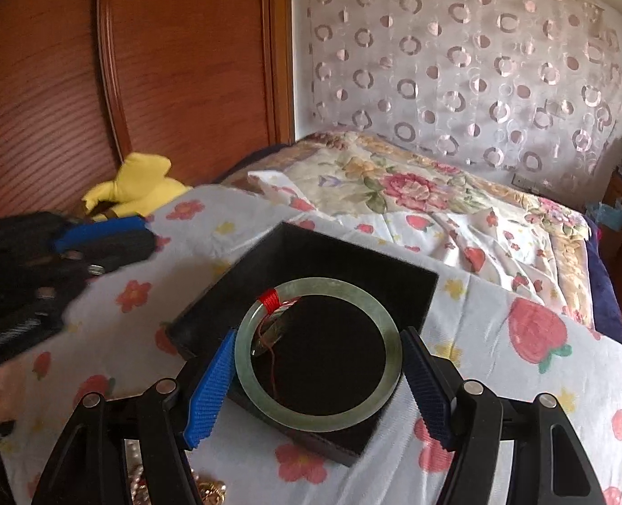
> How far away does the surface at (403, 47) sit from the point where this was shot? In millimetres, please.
1370 mm
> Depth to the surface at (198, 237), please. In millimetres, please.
305 mm
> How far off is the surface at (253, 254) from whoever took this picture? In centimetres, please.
19.7 cm
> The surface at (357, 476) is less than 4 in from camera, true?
no
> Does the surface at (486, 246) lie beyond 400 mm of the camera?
yes
